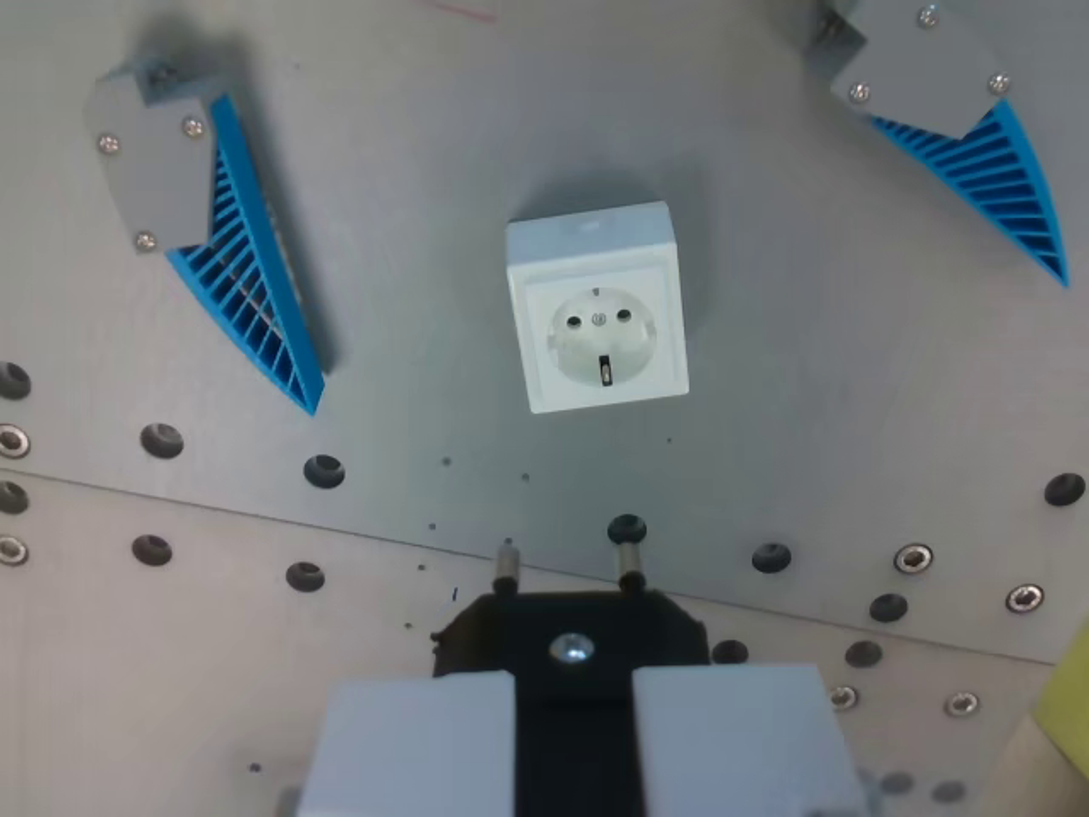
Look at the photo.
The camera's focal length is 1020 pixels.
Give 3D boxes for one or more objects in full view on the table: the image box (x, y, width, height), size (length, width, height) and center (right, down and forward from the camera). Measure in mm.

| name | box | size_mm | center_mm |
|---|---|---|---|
| white power socket | [507, 203, 182, 211] | [62, 60, 52] | [20, -41, 392] |

